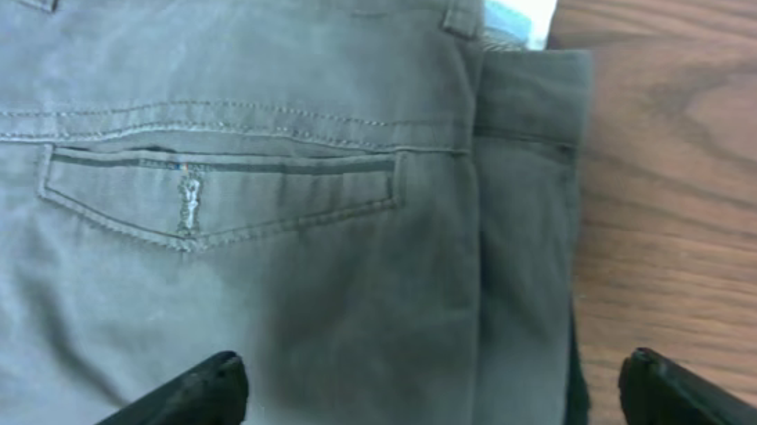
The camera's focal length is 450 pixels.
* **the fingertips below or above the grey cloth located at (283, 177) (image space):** Below
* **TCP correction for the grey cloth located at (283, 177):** Left 50 mm, up 17 mm
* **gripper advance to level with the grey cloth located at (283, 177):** 70 mm
